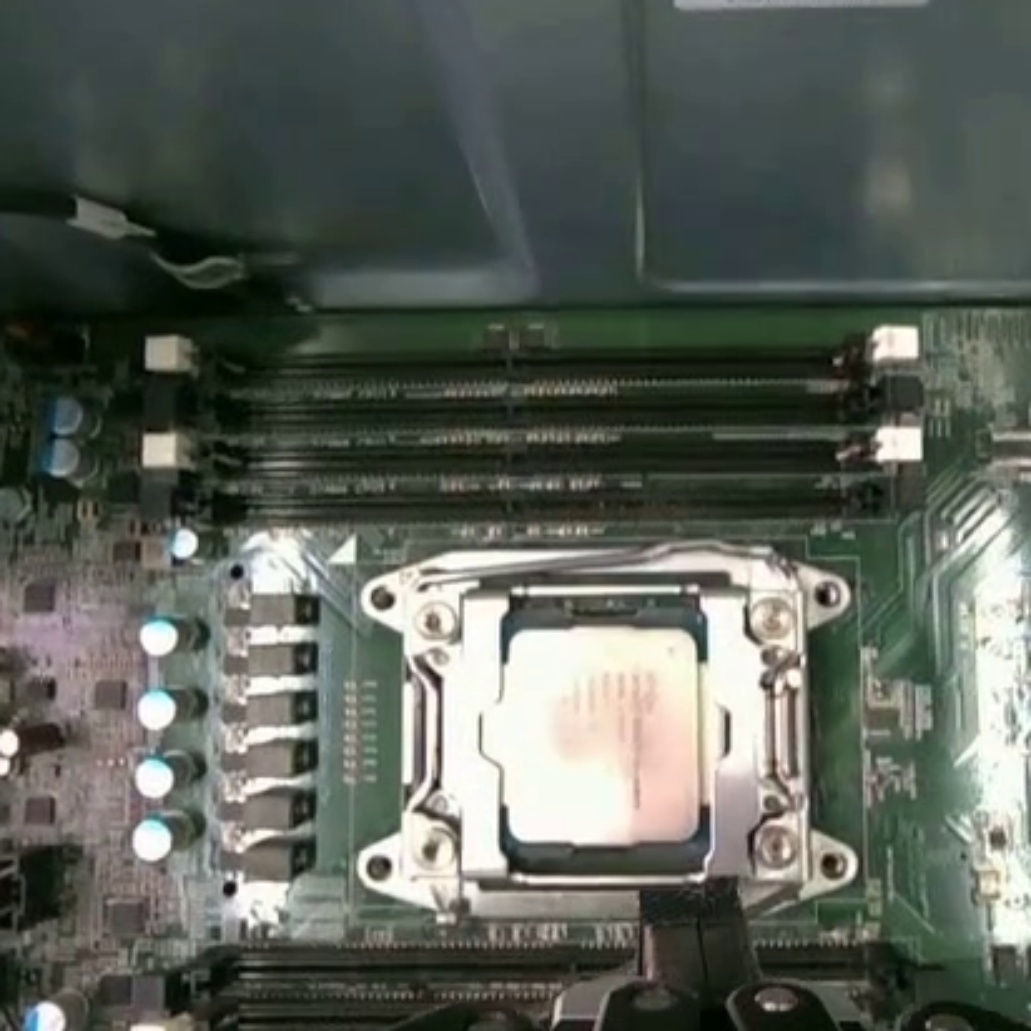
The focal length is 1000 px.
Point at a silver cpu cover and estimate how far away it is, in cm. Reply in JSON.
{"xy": [608, 728], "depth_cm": 20.1}
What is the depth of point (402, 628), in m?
0.209
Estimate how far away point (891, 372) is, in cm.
20.0
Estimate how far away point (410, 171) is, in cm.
16.1
